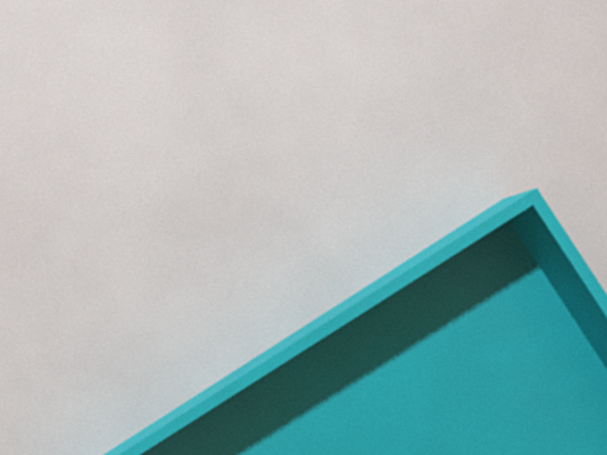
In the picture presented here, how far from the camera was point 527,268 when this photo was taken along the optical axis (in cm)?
13.7

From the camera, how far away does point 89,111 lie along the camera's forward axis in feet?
0.495

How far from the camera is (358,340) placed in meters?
0.139

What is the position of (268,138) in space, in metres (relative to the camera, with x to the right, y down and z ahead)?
(-0.010, -0.025, 0.147)

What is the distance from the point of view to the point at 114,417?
0.146 m

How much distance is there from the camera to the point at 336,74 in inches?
5.77

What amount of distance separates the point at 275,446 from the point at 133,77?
11.3 cm

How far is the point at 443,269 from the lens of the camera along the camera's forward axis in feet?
0.456

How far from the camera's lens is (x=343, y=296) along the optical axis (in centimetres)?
14.3

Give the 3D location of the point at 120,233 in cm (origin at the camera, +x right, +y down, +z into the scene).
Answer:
(-5.3, 0.2, 14.9)

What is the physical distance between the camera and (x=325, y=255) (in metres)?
0.144

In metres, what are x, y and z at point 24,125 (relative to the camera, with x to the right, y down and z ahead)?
(-0.082, -0.030, 0.152)

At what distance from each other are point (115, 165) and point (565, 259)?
4.79 inches

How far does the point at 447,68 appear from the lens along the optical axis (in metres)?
0.144
